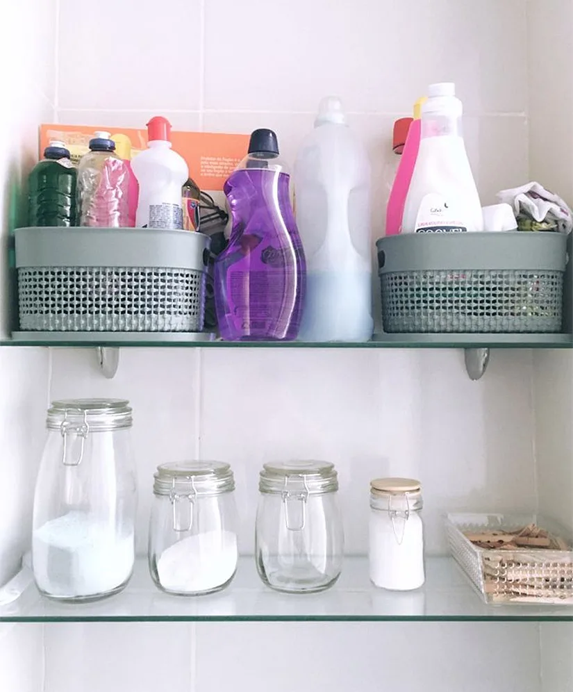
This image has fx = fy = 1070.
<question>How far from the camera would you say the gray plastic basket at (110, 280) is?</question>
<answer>It's roughly 130.9 cm from the lens.</answer>
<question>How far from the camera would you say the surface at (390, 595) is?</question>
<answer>It's roughly 137.5 cm from the lens.</answer>
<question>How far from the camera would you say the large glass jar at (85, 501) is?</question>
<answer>It's roughly 132.4 cm from the lens.</answer>
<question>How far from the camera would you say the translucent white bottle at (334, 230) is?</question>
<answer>It's roughly 137.5 cm from the lens.</answer>
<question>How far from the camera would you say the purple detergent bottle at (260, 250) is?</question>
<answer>It's roughly 135.2 cm from the lens.</answer>
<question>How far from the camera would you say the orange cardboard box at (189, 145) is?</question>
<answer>It's roughly 147.8 cm from the lens.</answer>
